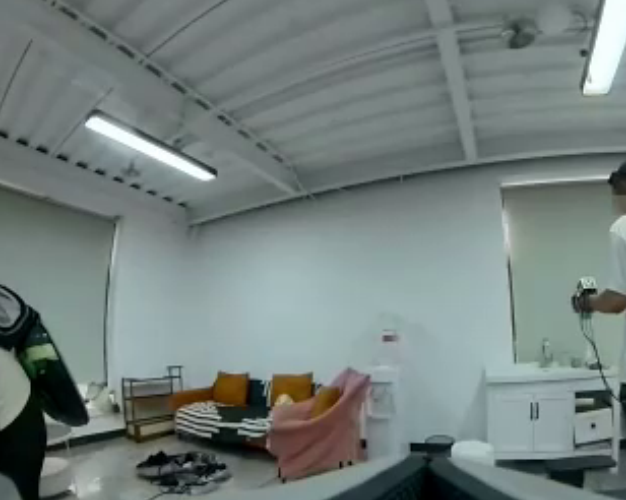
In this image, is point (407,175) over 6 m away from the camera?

No

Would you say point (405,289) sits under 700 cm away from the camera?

Yes

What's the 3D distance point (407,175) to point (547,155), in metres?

1.400 m

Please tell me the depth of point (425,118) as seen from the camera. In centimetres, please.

244.7 cm

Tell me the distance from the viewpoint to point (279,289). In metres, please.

3.578 m

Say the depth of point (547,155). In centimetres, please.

221.5 cm

